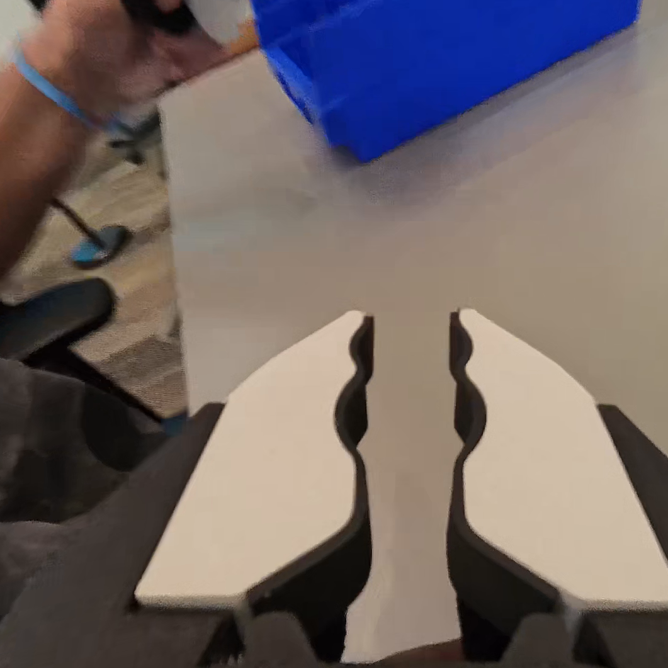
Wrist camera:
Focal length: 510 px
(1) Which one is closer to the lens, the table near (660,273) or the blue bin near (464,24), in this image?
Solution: Pretty sure it's the table.
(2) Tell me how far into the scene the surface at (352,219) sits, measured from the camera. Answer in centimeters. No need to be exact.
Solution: Looks like 38 cm.
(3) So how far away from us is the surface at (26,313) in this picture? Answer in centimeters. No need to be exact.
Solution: 49 cm.
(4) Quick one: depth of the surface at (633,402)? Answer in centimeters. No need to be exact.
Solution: 20 cm or so.
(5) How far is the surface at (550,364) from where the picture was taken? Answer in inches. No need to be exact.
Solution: Depth: 4 in.
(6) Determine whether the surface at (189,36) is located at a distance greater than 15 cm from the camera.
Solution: Yes
